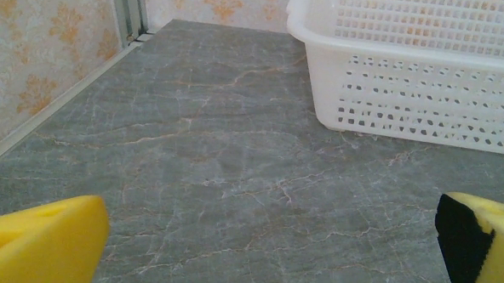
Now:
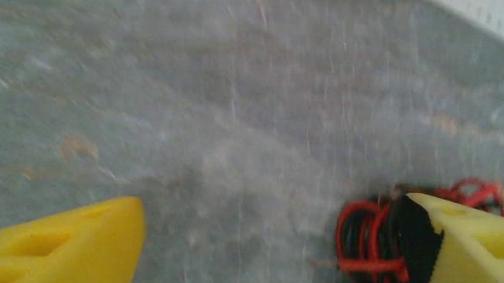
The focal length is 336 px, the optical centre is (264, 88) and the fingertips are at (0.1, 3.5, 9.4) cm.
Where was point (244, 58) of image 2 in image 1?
[283, 235]
